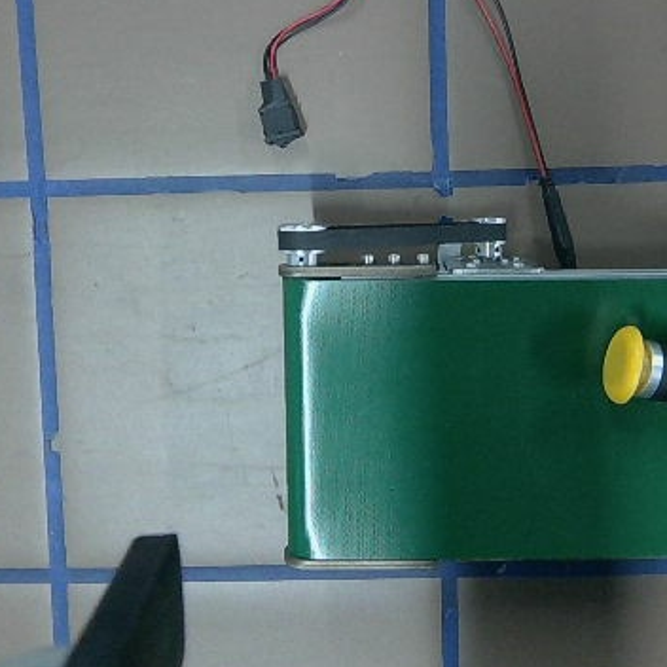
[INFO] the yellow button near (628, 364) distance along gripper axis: 27.2 centimetres
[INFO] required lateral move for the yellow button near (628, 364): right
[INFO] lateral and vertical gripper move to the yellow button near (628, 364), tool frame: right by 11.1 centimetres; down by 3.8 centimetres
